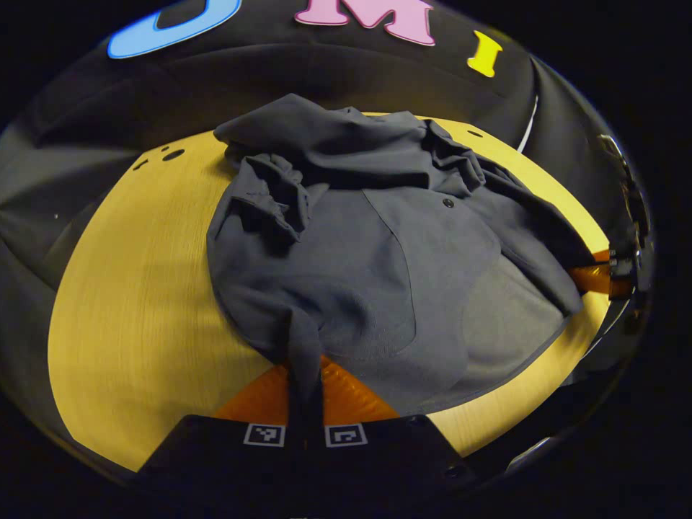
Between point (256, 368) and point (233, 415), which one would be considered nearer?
point (233, 415)

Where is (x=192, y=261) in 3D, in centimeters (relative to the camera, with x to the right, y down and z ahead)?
(-14.7, 0.1, 18.7)

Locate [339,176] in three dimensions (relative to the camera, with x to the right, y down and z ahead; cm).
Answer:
(-0.4, -10.9, 25.1)

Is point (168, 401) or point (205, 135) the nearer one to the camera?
point (168, 401)

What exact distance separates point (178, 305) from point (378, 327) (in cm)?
16.6

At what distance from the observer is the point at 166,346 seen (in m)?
0.131

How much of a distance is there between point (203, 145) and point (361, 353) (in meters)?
0.525

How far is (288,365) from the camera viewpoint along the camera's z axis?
0.122m

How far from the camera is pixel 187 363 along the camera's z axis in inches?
4.97

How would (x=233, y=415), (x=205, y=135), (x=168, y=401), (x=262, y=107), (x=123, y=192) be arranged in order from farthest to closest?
(x=205, y=135)
(x=123, y=192)
(x=262, y=107)
(x=168, y=401)
(x=233, y=415)

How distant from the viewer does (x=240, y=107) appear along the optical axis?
39.8cm

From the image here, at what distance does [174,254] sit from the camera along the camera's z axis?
191mm

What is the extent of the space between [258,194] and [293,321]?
143 millimetres

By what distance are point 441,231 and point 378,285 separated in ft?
0.342

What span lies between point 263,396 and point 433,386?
0.377 ft

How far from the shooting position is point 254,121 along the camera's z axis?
0.627ft

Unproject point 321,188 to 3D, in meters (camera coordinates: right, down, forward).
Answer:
(-0.026, -0.092, 0.251)

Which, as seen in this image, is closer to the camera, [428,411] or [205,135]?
[428,411]

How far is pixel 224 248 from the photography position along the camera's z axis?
0.182 meters

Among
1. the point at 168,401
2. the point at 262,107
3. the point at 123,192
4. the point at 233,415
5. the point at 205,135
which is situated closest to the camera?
the point at 233,415

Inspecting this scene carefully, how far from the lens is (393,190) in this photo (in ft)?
0.854

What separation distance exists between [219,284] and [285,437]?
14.4cm

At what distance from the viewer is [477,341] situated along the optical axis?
0.153 metres
